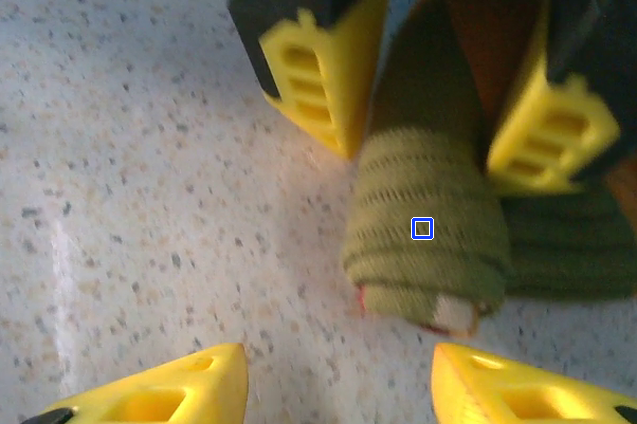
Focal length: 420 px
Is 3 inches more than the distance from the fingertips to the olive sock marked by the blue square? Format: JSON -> {"estimate": true}
